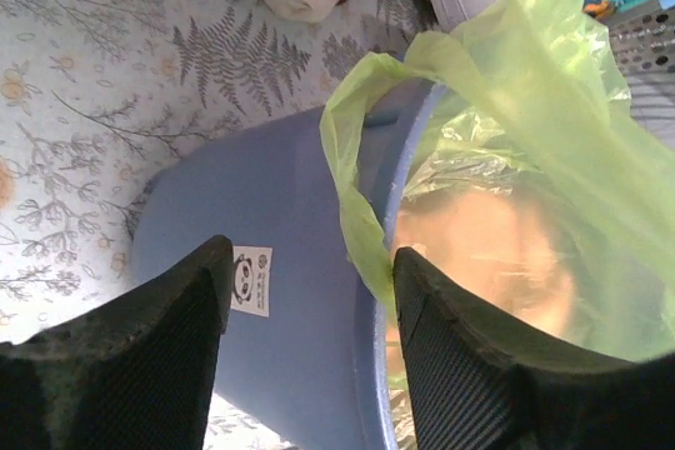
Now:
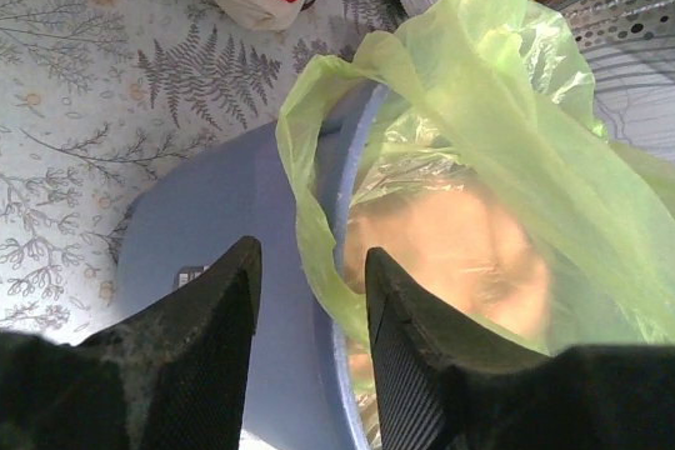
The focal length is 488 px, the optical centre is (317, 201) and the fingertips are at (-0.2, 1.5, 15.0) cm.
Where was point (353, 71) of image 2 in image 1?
[405, 70]
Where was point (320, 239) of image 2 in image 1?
[367, 230]
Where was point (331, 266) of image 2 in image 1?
[382, 256]
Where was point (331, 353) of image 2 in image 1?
[371, 342]
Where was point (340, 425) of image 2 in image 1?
[369, 415]
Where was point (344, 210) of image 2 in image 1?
[395, 201]
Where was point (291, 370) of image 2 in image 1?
[318, 356]
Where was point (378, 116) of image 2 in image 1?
[435, 113]
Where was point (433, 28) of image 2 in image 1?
[498, 29]
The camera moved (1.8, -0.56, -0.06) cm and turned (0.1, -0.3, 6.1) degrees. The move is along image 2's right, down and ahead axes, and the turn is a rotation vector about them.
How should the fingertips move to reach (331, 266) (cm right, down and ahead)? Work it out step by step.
Same point in image 1: (382, 256)
Lens distortion: small
Without the rotation = (382, 256) rotated by (-0.1, 0.3, -6.1) degrees = (390, 250)
Shift in x = 390 - 331 = 59 px
Pixels from centre = 390 - 317 = 73 px
Depth = (focal length * move right - pixels from centre * move ahead) / shift = (488 * 1.8 - 73 * (-0.06)) / 59 = (878.4 - (-4.38)) / 59 = 882.78 / 59 = 15.0 cm
Right of the camera = (x - centre x) * depth / focal length = (331 - 317) * 15.0 / 488 = 0.4 cm
Down from the camera = (y - centre y) * depth / focal length = (266 - 201) * 15.0 / 488 = 2.0 cm
Offset = (right, down, depth) - fingertips = (0.4, 2.0, 15.0) - (-0.2, 1.5, 15.0) = (0.6, 0.5, 0.0) cm
Between the fingers? yes
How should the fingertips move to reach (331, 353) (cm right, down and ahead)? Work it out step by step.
Same point in image 1: (371, 342)
Lens distortion: small
Without the rotation = (371, 342) rotated by (-0.1, 0.3, -6.1) degrees = (388, 336)
Shift in x = 388 - 331 = 57 px
Pixels from centre = 388 - 317 = 71 px
Depth = (focal length * move right - pixels from centre * move ahead) / shift = (488 * 1.8 - 71 * (-0.06)) / 57 = (878.4 - (-4.26)) / 57 = 882.66 / 57 = 15.5 cm
Right of the camera = (x - centre x) * depth / focal length = (331 - 317) * 15.5 / 488 = 0.4 cm
Down from the camera = (y - centre y) * depth / focal length = (353 - 201) * 15.5 / 488 = 4.8 cm
Offset = (right, down, depth) - fingertips = (0.4, 4.8, 15.5) - (-0.2, 1.5, 15.0) = (0.6, 3.3, 0.5) cm
Between the fingers? no
